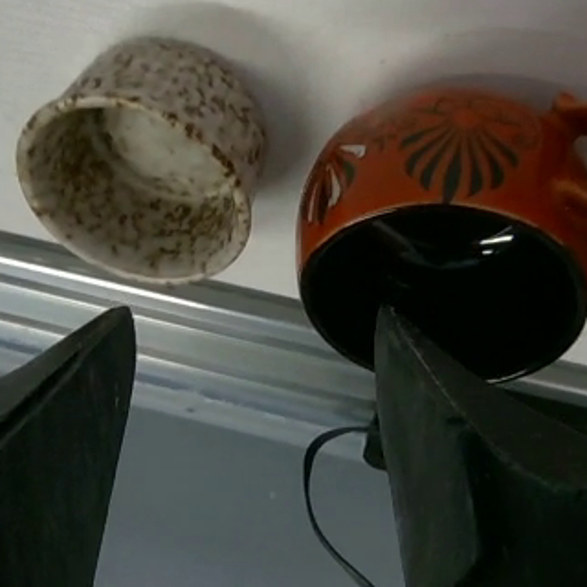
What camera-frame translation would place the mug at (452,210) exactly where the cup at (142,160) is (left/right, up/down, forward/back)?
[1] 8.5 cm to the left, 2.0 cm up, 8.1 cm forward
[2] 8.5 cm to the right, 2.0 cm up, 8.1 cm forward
1
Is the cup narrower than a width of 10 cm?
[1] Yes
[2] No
1
